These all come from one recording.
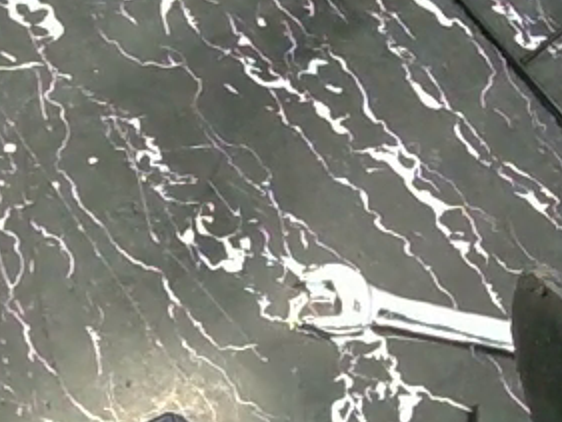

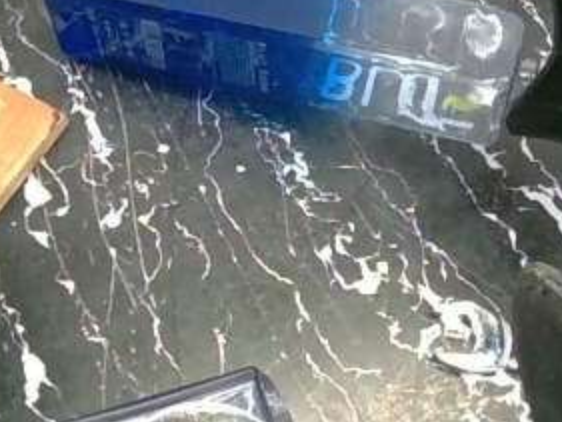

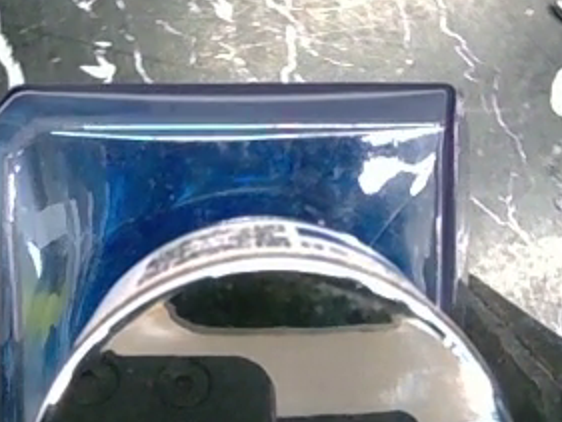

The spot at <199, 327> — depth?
9.4 cm
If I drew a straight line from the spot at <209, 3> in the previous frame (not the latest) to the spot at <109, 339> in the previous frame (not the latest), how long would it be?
20.2 cm
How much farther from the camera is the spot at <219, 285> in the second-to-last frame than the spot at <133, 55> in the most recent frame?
13.3 cm
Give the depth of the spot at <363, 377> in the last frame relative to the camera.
9.4 cm
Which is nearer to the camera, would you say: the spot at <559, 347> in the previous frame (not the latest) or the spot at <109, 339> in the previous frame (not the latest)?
the spot at <559, 347> in the previous frame (not the latest)
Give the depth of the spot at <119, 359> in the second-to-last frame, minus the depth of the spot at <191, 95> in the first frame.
-8.3 cm
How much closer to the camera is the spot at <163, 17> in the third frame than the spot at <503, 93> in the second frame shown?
13.2 cm
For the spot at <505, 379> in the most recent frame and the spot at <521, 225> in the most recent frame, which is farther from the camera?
the spot at <521, 225> in the most recent frame
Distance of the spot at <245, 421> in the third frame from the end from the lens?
47.1 cm
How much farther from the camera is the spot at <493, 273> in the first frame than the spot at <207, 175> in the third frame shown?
41.6 cm
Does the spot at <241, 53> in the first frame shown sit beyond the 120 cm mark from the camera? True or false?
false
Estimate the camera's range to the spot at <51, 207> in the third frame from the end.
49.8 cm
